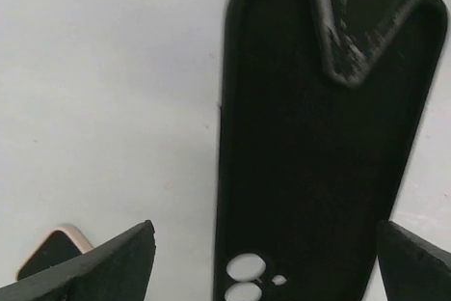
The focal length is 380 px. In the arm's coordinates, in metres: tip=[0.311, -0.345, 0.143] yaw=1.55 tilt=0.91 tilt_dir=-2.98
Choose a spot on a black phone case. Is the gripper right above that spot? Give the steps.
Black phone case: at (314, 150)
Spot straight below the gripper: (264, 228)
Gap right in the image ≈ 0.020 m
Gap up in the image ≈ 0.028 m
Image right, in the arm's axes = (cos(yaw), sin(yaw)) = (cos(1.55), sin(1.55)) = (0.021, 1.000)
Image up, in the arm's axes = (-sin(yaw), cos(yaw)) = (-1.000, 0.021)
Move = gap right × image right + gap up × image up = 0.020 × (0.021, 1.000) + 0.028 × (-1.000, 0.021) = (-0.028, 0.021) m
Target = tip + move = (0.311, -0.345) + (-0.028, 0.021) = (0.283, -0.324) m
Distance to move = √((-0.028)² + 0.021²) = 0.035 m
Lined up (within 0.02 m)? 0.035 ≥ 0.02, so no
